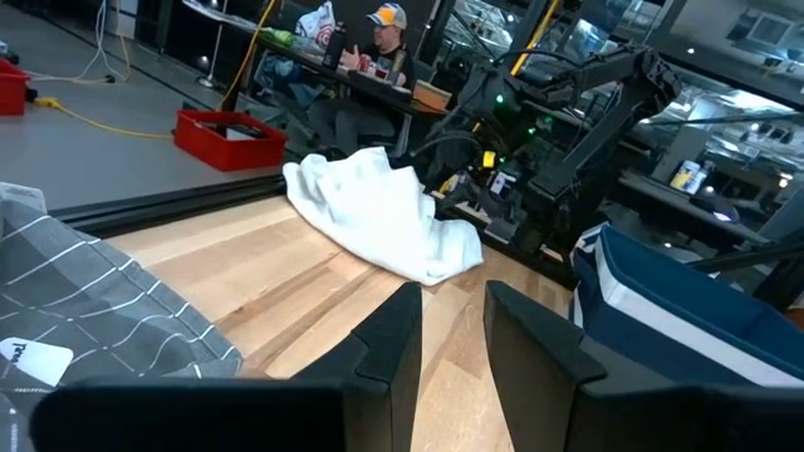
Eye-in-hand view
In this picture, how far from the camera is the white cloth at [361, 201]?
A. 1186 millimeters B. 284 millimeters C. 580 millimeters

C. 580 millimeters

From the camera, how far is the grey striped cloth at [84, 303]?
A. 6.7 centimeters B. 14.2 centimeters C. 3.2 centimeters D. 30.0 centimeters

D. 30.0 centimeters

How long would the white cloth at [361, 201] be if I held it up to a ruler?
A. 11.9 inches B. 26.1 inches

A. 11.9 inches

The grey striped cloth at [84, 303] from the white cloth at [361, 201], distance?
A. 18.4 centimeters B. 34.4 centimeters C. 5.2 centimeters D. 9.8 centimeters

B. 34.4 centimeters

